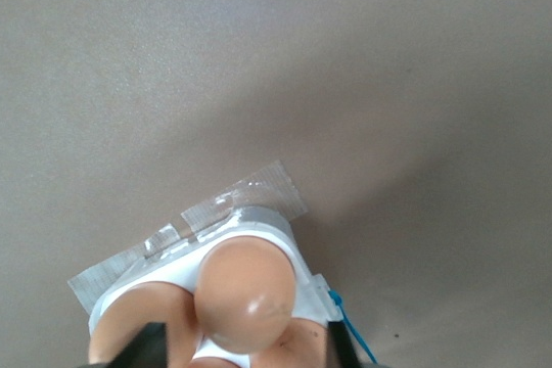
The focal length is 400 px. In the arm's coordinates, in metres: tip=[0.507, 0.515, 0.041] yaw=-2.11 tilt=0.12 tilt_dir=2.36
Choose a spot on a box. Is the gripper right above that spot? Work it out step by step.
Box: at (248, 230)
Where the gripper would land: (246, 338)
Error right in the picture ≈ 0.000 m
Error up in the picture ≈ 0.042 m
Picture right, in the arm's axes = (cos(yaw), sin(yaw)) = (cos(-2.11), sin(-2.11)) = (-0.513, -0.858)
Picture up, in the arm's axes = (-sin(yaw), cos(yaw)) = (0.858, -0.513)
Move = error right * picture right + error up * picture up = 0.000 * (-0.513, -0.858) + 0.042 * (0.858, -0.513) = (0.036, -0.022) m
Target = tip + move = (0.507, 0.515) + (0.036, -0.022) = (0.543, 0.493) m
Length of the move = sqrt(0.036^2 + (-0.022)^2) = 0.042 m
Lined up (within 0.02 m)? 0.042 >= 0.02, so no
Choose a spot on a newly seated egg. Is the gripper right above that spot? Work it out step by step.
Newly seated egg: at (246, 291)
Where the gripper would land: (246, 338)
Error right in the picture ≈ 0.001 m
Error up in the picture ≈ 0.025 m
Picture right, in the arm's axes = (cos(yaw), sin(yaw)) = (cos(-2.11), sin(-2.11)) = (-0.513, -0.858)
Picture up, in the arm's axes = (-sin(yaw), cos(yaw)) = (0.858, -0.513)
Move = error right * picture right + error up * picture up = 0.001 * (-0.513, -0.858) + 0.025 * (0.858, -0.513) = (0.021, -0.014) m
Target = tip + move = (0.507, 0.515) + (0.021, -0.014) = (0.528, 0.501) m
Length of the move = sqrt(0.021^2 + (-0.014)^2) = 0.025 m
Lined up (within 0.02 m)? 0.025 >= 0.02, so no
